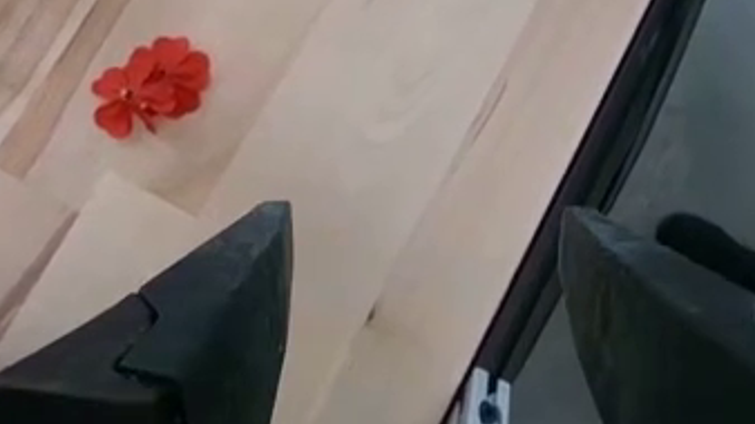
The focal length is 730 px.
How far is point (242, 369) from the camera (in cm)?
8.2
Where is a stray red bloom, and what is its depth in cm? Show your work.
Location: (155, 88)
Edge pixels: (95, 114), (207, 58)
Apparent size = √((207 − 95)² + (114 − 58)²) = 125 px
True size ≈ 5.4 cm
Depth = focal length × true size ÷ apparent size = 730 × 5.4 ÷ 125 = 31.5 cm
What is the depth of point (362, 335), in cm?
32.5
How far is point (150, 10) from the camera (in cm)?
32.6
